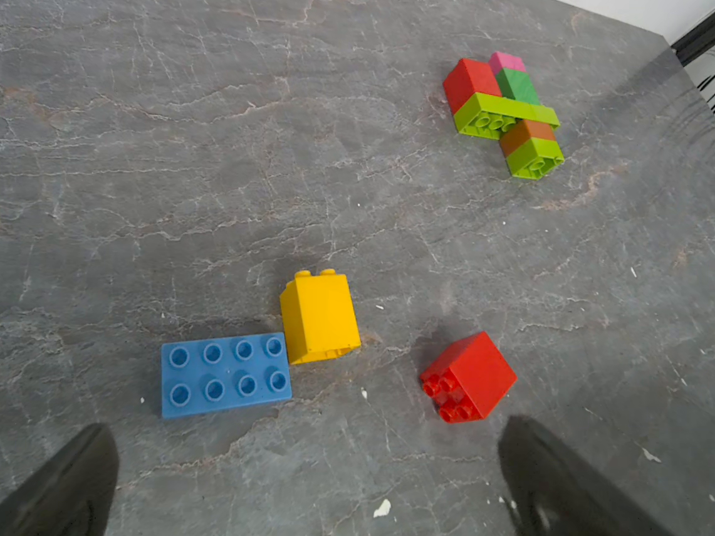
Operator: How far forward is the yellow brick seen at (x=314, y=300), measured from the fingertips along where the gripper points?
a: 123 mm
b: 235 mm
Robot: a
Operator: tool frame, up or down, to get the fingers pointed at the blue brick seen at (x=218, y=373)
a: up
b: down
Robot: b
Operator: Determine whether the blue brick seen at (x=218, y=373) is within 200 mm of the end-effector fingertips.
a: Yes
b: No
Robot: a
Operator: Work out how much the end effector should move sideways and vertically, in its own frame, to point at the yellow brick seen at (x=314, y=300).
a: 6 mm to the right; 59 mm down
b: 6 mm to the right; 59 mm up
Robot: a
